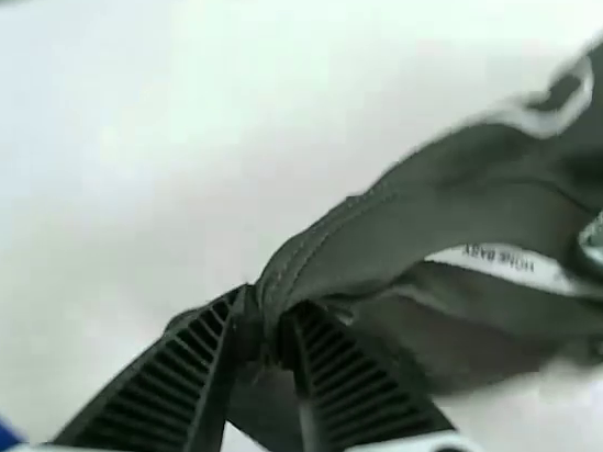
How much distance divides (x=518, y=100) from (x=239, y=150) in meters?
0.195

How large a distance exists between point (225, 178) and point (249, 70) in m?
0.088

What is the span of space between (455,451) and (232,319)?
59 millimetres

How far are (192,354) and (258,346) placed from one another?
0.026 metres

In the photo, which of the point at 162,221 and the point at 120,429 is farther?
the point at 162,221

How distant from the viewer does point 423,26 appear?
1.197ft

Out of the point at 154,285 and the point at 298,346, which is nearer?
the point at 298,346

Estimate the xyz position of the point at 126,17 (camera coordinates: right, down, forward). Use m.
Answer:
(-0.147, -0.176, 0.419)

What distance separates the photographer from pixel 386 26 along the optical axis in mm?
370

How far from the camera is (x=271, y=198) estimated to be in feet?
1.154

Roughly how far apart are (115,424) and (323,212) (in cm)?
26.8

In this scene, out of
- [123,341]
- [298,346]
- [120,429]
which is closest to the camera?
[120,429]

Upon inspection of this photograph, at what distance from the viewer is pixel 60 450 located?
0.073 metres

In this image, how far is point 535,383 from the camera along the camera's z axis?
293mm

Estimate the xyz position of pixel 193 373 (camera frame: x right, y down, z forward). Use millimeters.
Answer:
(-21, 29, 98)

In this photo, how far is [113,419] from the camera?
0.276 ft

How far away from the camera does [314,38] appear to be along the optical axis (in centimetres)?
38.0

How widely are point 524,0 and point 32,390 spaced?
0.444m

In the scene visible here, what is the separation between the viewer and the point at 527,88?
0.339 m

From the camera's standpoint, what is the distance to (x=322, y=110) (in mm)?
361

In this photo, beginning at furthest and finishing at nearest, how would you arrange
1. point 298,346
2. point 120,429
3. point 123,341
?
point 123,341 → point 298,346 → point 120,429

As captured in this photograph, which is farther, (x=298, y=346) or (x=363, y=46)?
(x=363, y=46)

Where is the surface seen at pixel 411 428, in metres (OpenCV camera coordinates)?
(0.018, 0.034, 0.083)
